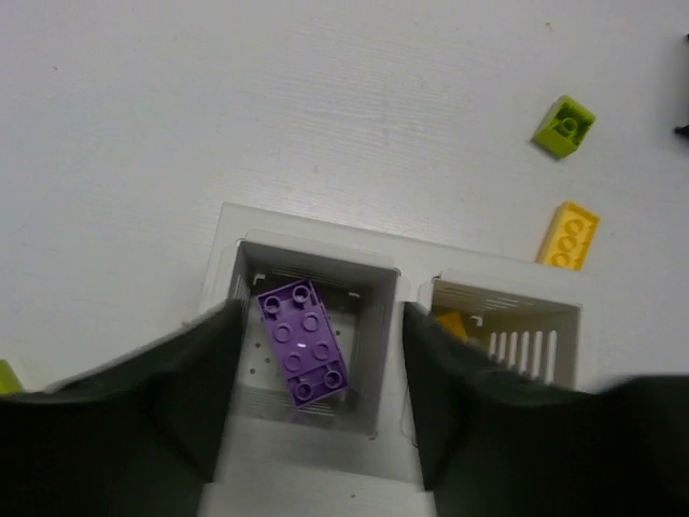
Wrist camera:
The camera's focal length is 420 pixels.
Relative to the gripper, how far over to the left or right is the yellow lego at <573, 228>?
197 mm to the right.
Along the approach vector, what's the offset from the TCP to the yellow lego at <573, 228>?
Approx. 158 mm.
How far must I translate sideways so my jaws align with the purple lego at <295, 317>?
17 mm to the left.
